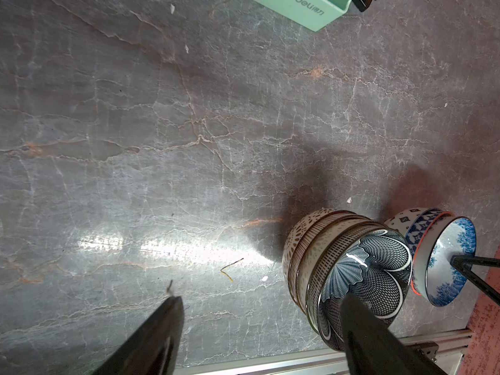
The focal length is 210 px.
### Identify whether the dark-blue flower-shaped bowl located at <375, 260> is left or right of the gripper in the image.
right

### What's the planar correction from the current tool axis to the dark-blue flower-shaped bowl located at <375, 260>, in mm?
right 124 mm, down 83 mm

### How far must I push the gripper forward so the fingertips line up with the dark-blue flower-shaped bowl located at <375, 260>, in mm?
108 mm

